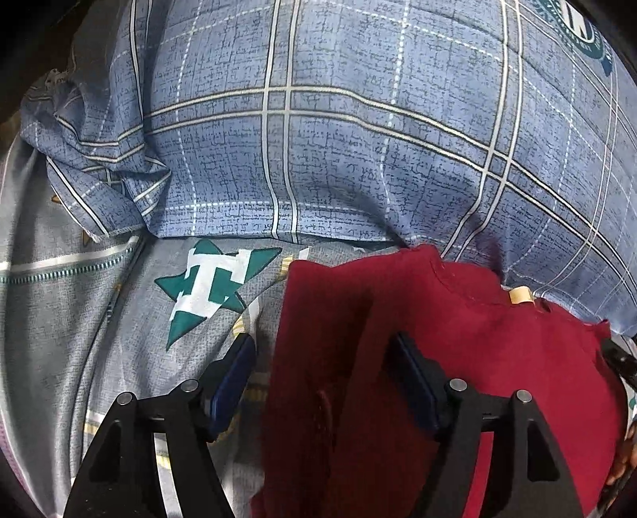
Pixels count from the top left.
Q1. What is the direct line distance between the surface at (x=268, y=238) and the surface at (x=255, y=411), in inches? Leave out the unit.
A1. 4.9

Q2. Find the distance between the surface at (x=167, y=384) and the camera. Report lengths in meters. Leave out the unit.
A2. 0.113

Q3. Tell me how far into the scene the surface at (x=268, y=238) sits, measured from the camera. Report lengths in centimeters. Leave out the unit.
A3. 18.7

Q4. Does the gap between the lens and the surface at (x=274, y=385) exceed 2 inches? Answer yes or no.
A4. yes

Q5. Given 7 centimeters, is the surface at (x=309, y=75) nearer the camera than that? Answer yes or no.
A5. no

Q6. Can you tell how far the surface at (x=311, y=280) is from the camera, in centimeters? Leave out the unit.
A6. 12.5

